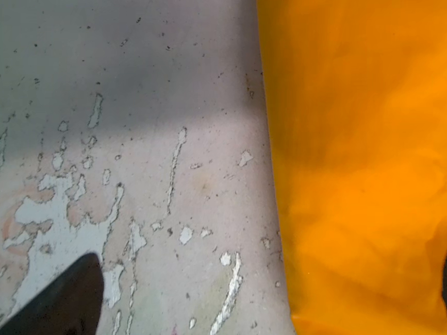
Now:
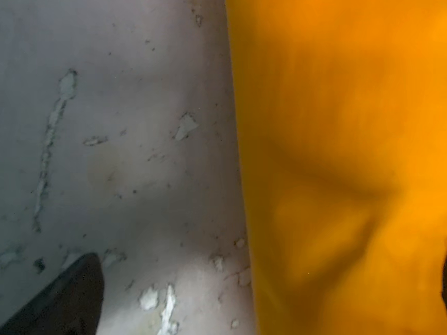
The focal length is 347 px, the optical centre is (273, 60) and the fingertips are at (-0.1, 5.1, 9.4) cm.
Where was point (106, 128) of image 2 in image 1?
[201, 158]
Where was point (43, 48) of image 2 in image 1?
[170, 116]
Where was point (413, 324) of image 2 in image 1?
[388, 293]
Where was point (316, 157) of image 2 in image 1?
[315, 179]
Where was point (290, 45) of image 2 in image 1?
[295, 116]
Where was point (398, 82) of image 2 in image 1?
[365, 136]
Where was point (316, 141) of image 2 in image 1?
[311, 171]
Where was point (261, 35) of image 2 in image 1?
[280, 109]
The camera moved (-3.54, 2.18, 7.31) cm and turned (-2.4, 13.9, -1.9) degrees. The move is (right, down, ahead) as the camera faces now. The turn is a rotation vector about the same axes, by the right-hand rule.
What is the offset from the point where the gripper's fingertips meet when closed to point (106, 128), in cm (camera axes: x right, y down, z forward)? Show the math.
Match in image 1: (201, 158)
Lens distortion: small, but non-square pixels can throw off triangulation
Depth by eye ≈ 10.6 cm
Right of the camera ≈ -5.1 cm
Down from the camera ≈ 1.9 cm
Offset = (right, down, depth) − fingertips = (-5.1, 1.9, 10.6) − (-0.1, 5.1, 9.4) = (-5.0, -3.2, 1.2) cm
Is that point where the fingertips would close? no
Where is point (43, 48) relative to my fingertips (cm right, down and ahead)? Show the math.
Match in image 1: (170, 116)
Lens distortion: small, but non-square pixels can throw off triangulation
Depth by eye ≈ 9.9 cm
Right of the camera = (x − centre x) × depth ÷ focal length = (43 − 273) × 9.9 ÷ 347 = -6.6 cm
Down from the camera = (y − centre y) × depth ÷ focal length = (48 − 60) × 9.9 ÷ 347 = -0.3 cm
Offset = (right, down, depth) − fingertips = (-6.6, -0.3, 9.9) − (-0.1, 5.1, 9.4) = (-6.5, -5.4, 0.5) cm
Is that point where the fingertips would close? no
